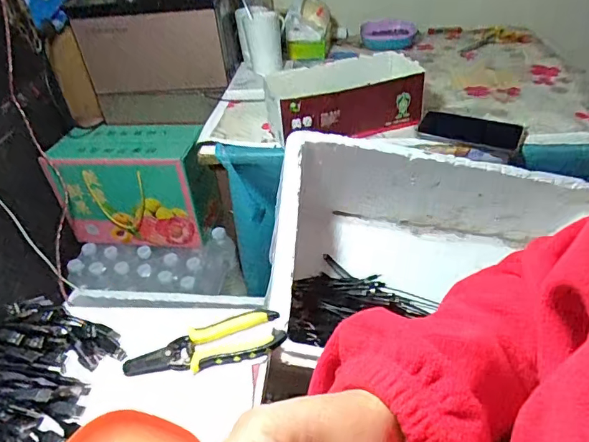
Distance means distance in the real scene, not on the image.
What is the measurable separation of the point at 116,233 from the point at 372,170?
0.648 metres

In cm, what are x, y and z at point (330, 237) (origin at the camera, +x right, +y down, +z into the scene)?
(6.7, 3.0, 86.3)

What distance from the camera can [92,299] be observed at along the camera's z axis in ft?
3.224

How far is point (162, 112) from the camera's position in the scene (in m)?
1.049

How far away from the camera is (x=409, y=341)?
0.879 ft

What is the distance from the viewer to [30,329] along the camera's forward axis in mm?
509

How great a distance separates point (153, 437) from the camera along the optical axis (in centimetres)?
41.7

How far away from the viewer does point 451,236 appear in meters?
0.876

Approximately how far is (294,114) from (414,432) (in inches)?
22.72

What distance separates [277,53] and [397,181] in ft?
1.460

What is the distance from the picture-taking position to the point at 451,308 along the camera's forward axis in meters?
0.325

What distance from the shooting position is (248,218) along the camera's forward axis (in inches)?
35.63

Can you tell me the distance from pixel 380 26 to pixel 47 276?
90.8cm

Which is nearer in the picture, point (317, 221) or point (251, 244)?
point (317, 221)

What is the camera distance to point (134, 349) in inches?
20.40

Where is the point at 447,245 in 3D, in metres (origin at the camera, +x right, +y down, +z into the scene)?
(0.284, 0.046, 0.873)

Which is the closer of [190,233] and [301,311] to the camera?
[301,311]

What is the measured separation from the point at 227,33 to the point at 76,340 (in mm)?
751

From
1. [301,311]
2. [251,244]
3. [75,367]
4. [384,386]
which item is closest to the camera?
[384,386]

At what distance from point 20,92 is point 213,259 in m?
0.517

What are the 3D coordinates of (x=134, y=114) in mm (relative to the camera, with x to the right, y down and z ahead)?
(-364, -242, 1072)

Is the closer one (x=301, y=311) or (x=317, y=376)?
(x=317, y=376)

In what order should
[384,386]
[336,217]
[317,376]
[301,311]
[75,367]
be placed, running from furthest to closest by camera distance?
[336,217] → [301,311] → [75,367] → [317,376] → [384,386]
